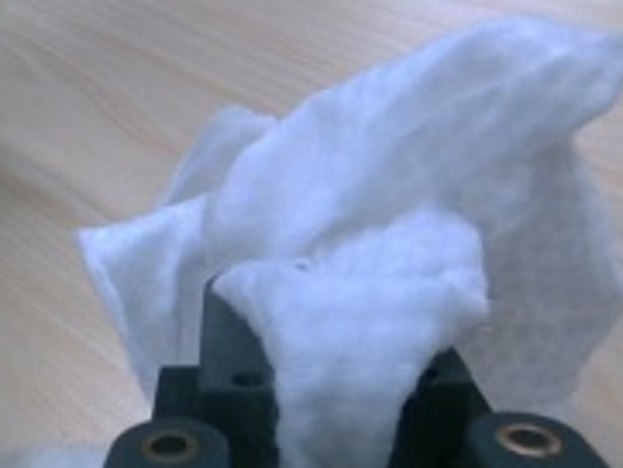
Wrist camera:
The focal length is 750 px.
farther from viewpoint pixel (538, 5) vs pixel (552, 325) - Pixel (538, 5).
pixel (400, 170) observed depth - 9.6 cm.
pixel (132, 67) range from camera - 24.9 cm.
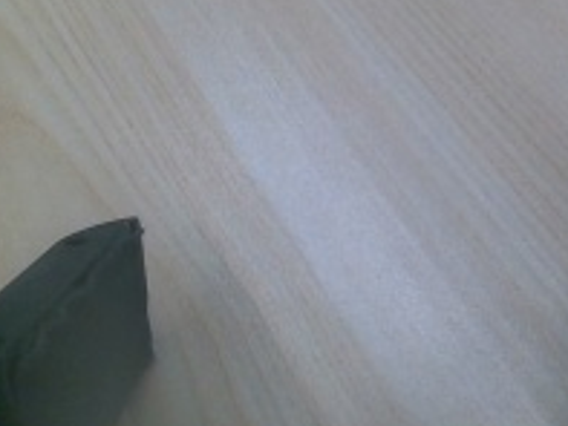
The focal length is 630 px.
farther from viewpoint pixel (67, 404) vs pixel (387, 378) - Pixel (387, 378).
pixel (134, 401) observed depth - 10.1 cm.
pixel (508, 110) range from camera - 12.2 cm.
